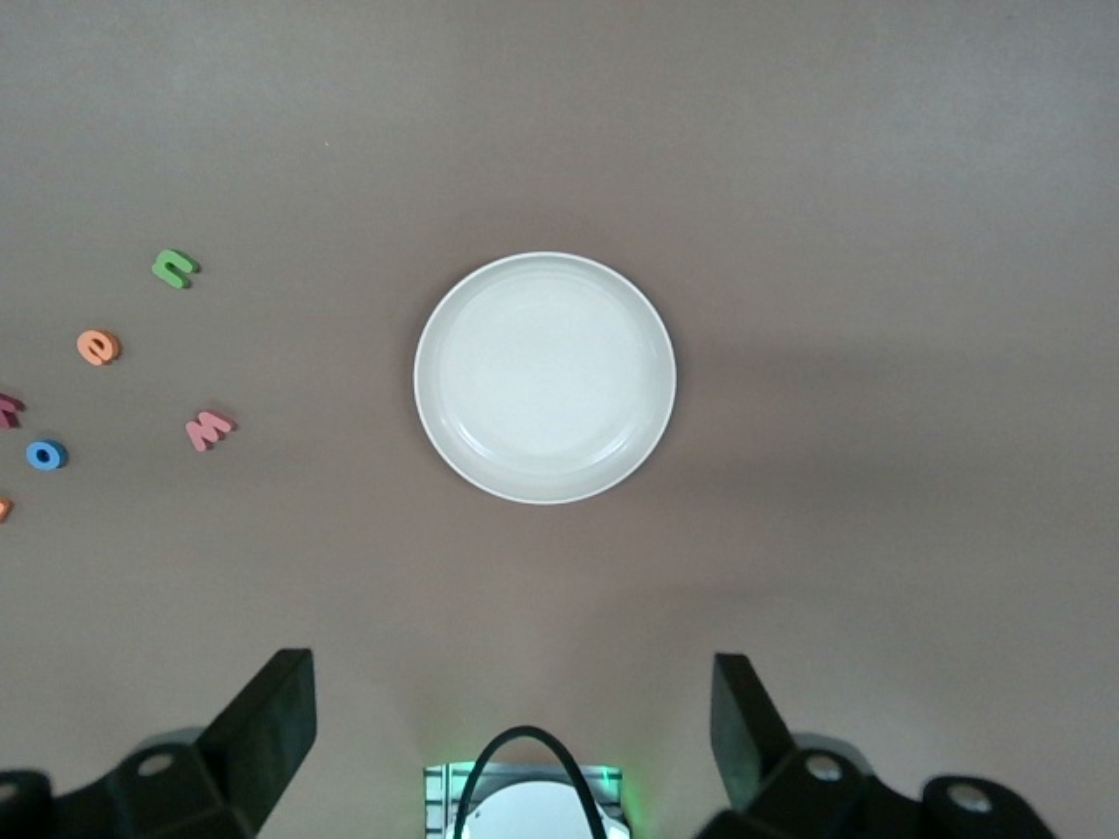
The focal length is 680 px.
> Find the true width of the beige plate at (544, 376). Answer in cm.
20 centimetres
